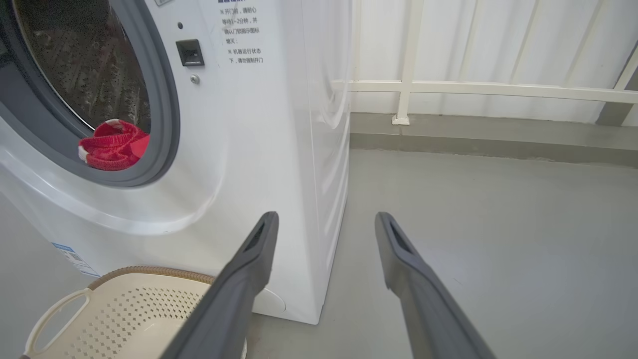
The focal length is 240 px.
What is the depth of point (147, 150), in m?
0.295
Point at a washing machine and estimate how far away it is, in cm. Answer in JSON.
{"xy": [279, 150], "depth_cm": 23.6}
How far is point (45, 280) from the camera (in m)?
0.601
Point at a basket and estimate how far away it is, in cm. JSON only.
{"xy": [129, 309], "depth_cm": 46.0}
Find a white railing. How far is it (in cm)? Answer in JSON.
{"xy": [473, 90], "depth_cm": 95.8}
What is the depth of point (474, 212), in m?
0.709
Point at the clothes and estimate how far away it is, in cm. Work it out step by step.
Position in the image: (114, 146)
Opposite edges: (90, 165), (138, 128)
Size in the image = √((138 − 90)² + (165 − 128)²) = 61 px
True size ≈ 8.8 cm
Depth = focal length × true size ÷ size in the image = 240 × 8.8 ÷ 61 = 34.6 cm
